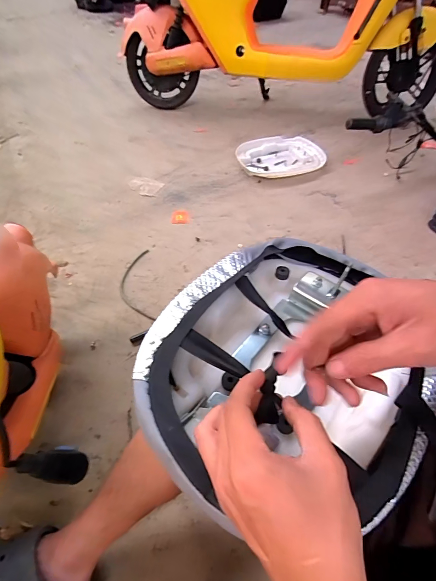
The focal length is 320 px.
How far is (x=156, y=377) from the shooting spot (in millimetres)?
287

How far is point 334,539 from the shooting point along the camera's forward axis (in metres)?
0.17

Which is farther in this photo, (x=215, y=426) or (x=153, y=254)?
(x=153, y=254)

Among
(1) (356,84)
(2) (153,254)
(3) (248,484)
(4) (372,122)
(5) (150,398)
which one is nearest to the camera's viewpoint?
(3) (248,484)

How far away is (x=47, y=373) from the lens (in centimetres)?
56.3

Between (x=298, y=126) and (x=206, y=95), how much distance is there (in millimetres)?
573

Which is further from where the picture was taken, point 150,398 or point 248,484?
point 150,398

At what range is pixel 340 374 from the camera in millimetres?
236

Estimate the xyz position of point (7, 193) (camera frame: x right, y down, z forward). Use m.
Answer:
(-0.836, -0.380, 1.206)

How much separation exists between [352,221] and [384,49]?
0.93 metres

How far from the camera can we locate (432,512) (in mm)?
307

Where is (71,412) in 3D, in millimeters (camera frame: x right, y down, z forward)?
(-331, 275, 683)

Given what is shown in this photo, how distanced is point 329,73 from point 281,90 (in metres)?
0.36

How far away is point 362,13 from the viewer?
1.33 m

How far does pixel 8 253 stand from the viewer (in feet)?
1.67

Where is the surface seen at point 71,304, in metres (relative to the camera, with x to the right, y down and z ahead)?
(-0.423, 0.041, 0.880)

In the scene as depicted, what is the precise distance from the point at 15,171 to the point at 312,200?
4.099 ft

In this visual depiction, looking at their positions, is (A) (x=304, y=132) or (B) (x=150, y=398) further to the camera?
(A) (x=304, y=132)

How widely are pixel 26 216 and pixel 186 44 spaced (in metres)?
1.10

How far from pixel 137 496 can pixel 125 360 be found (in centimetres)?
36.1

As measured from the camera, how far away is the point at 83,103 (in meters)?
1.68

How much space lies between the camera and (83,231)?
1.08 metres

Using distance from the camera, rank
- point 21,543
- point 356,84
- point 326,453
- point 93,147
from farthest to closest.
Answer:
point 356,84
point 93,147
point 21,543
point 326,453
